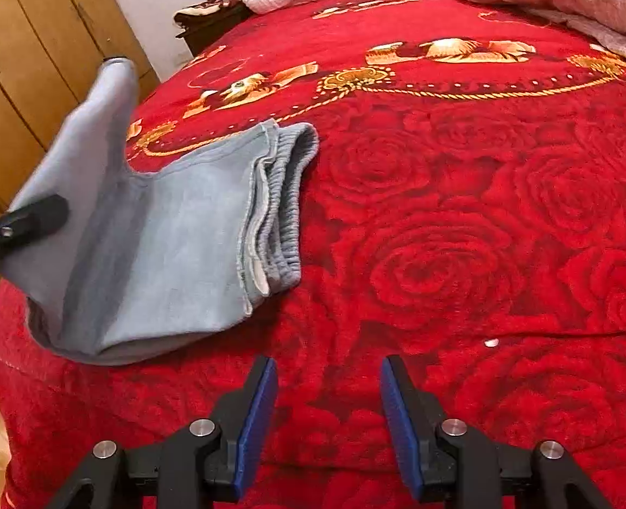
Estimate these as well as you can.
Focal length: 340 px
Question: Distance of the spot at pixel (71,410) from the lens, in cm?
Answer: 17.6 cm

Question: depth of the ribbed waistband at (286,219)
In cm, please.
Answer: 18.6 cm

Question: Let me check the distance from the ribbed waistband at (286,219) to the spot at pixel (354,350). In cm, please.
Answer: 8.4 cm

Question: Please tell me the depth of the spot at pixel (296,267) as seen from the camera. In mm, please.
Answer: 173 mm

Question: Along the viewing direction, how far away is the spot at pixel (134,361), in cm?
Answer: 17.4 cm

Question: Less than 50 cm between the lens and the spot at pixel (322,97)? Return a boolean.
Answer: true

